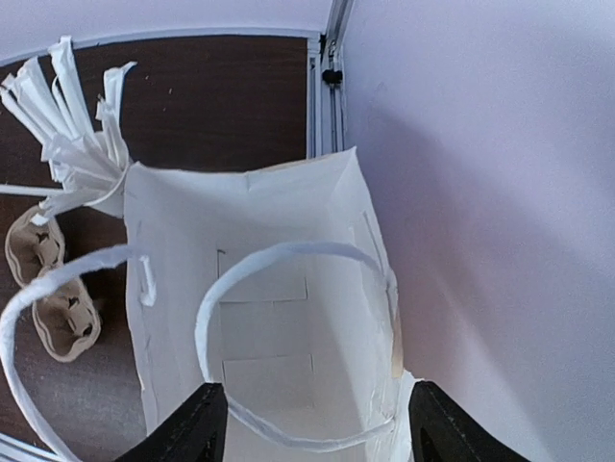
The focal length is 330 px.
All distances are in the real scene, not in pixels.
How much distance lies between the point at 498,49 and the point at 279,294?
0.35 metres

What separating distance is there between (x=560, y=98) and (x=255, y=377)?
0.40m

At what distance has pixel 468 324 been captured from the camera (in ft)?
0.57

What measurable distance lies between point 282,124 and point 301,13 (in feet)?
0.76

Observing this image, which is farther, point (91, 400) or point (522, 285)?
point (91, 400)

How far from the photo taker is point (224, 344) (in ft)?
1.24

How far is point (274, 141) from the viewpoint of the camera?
455 millimetres

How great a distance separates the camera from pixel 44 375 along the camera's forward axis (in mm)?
324

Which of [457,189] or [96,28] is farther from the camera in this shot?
[96,28]

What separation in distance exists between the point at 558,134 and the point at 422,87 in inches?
5.95

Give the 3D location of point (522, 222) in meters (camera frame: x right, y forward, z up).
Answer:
(0.099, 0.132, 0.003)

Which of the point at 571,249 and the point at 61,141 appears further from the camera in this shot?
the point at 61,141

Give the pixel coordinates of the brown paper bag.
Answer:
[259,318]

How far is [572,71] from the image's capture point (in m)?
0.09

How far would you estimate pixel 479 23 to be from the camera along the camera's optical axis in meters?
0.15

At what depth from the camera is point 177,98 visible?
0.45 m

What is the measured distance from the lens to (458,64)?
17.9cm

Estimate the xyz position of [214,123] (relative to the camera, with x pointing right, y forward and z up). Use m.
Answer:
(-0.144, 0.449, 0.154)
